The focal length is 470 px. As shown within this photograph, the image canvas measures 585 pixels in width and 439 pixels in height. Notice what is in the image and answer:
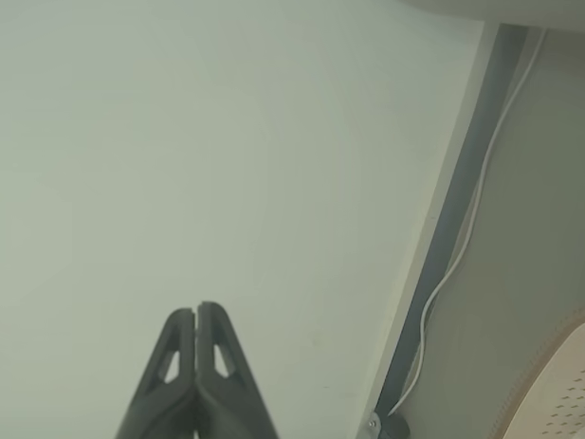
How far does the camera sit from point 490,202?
2.699ft

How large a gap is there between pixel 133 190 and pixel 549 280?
59.4cm

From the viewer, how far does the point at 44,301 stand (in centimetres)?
72.1

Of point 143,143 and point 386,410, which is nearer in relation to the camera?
point 143,143

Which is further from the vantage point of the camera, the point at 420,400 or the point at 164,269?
the point at 420,400

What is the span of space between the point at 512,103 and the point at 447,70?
4.35 inches

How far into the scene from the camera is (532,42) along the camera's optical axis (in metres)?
0.760

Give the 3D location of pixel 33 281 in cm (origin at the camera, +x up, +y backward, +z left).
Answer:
(-9.7, -70.2, 42.5)

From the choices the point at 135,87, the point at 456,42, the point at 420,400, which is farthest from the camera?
the point at 420,400

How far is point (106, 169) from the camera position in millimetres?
670

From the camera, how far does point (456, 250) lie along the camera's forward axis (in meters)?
0.892

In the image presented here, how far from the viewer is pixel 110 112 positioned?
64.2 cm

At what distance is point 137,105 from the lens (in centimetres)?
64.9

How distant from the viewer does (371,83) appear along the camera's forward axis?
0.745 m

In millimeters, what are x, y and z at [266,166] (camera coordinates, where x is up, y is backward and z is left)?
(82, -745, 44)

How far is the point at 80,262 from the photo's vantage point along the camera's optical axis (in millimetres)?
714

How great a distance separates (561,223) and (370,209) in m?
0.263

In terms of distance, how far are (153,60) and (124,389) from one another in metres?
0.594

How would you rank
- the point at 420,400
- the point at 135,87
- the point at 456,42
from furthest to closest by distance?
the point at 420,400
the point at 456,42
the point at 135,87

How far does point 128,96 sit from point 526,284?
622mm

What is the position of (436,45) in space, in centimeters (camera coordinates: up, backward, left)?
(24.5, -75.2, -19.6)

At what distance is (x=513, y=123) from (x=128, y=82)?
1.853 ft

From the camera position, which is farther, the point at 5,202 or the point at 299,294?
the point at 299,294
